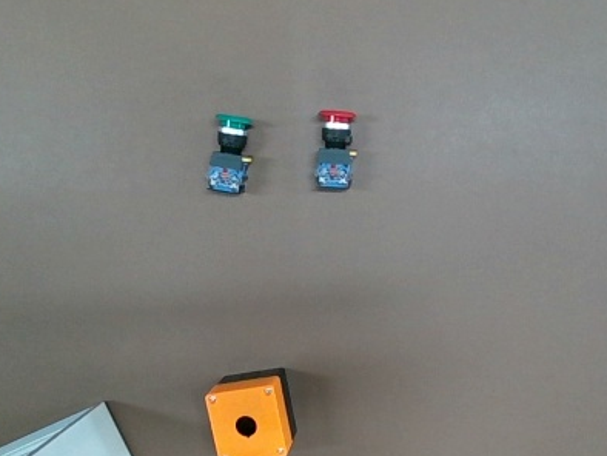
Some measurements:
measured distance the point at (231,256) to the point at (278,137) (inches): 5.4
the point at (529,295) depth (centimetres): 61.0
